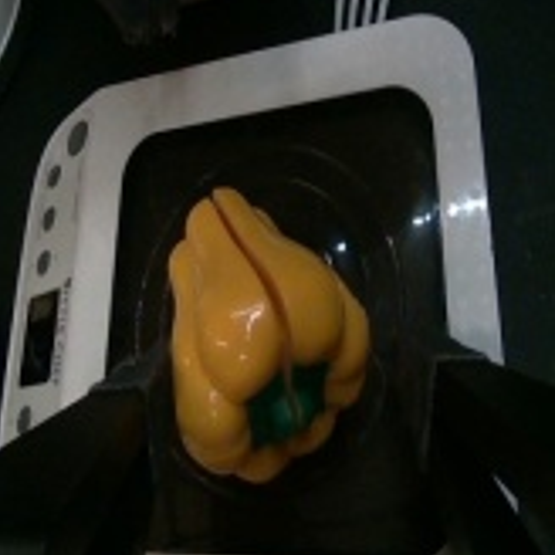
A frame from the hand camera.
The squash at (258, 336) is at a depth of 13 centimeters.
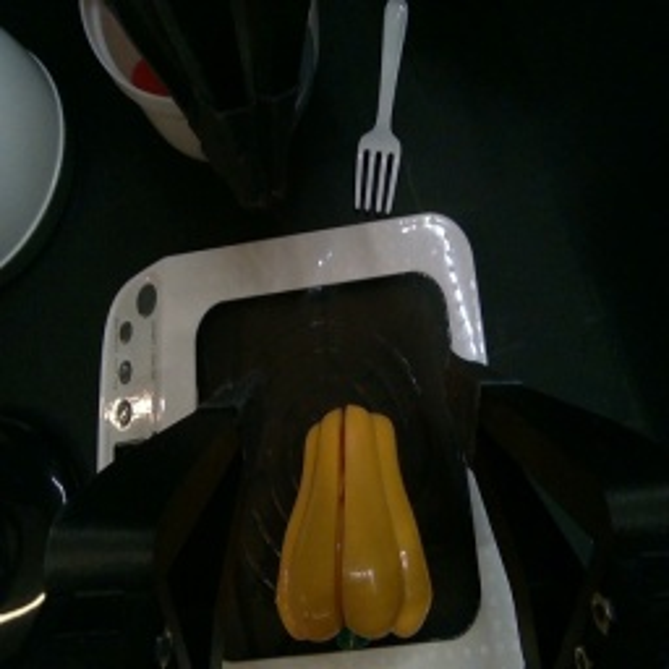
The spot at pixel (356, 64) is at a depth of 25 centimeters.
